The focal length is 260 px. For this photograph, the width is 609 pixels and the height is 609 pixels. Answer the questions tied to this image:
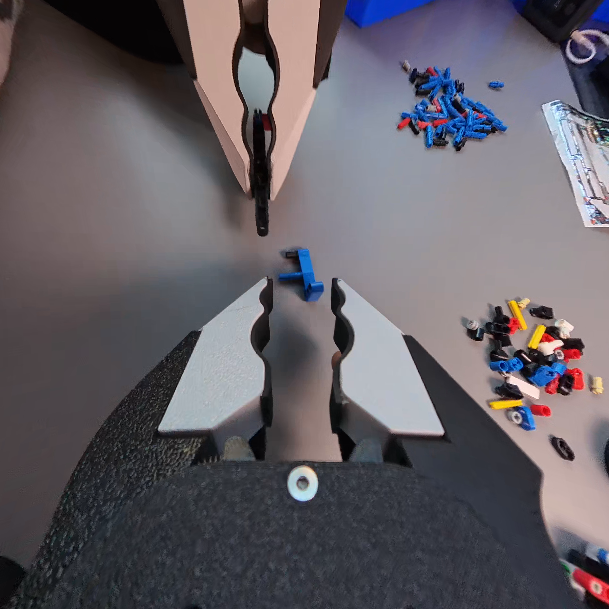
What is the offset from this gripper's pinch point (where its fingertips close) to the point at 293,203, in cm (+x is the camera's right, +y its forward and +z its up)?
(-0.8, 4.7, 6.4)

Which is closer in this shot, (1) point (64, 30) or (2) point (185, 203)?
(2) point (185, 203)

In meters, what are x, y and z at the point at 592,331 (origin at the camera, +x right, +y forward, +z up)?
(0.240, 0.212, -0.023)

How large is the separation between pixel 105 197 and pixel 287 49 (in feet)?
0.479

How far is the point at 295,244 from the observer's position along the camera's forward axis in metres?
0.189

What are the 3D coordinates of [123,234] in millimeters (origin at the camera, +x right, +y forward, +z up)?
(-119, 169, 46)

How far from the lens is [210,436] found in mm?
62

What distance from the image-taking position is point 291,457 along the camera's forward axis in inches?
5.81

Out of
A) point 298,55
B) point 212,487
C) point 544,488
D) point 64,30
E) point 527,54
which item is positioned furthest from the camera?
point 527,54

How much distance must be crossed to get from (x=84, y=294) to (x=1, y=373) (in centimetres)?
5.4

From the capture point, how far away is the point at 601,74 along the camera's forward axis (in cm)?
33.6

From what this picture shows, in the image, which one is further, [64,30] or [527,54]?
[527,54]

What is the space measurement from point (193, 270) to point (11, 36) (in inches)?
8.60

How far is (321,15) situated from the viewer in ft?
0.407

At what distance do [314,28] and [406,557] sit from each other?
0.645 ft

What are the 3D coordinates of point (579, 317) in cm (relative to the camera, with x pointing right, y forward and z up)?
(23.1, 21.4, -1.1)

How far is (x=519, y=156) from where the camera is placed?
0.263 metres

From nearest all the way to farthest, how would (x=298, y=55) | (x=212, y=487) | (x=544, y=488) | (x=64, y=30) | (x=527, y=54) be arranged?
(x=212, y=487), (x=298, y=55), (x=544, y=488), (x=64, y=30), (x=527, y=54)

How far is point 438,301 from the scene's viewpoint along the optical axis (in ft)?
0.642

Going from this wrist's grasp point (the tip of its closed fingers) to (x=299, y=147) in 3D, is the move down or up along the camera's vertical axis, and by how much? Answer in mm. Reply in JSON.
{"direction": "up", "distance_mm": 119}

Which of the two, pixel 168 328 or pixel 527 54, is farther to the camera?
pixel 527 54

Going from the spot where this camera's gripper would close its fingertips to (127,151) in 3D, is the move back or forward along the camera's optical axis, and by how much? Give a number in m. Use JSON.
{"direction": "forward", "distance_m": 0.035}

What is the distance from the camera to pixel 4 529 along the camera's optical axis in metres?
0.118

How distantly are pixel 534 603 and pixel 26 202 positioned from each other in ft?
0.882

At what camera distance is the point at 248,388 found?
0.073 meters

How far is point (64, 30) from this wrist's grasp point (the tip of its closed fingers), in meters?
0.294

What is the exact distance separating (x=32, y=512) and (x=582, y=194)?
18.99 inches
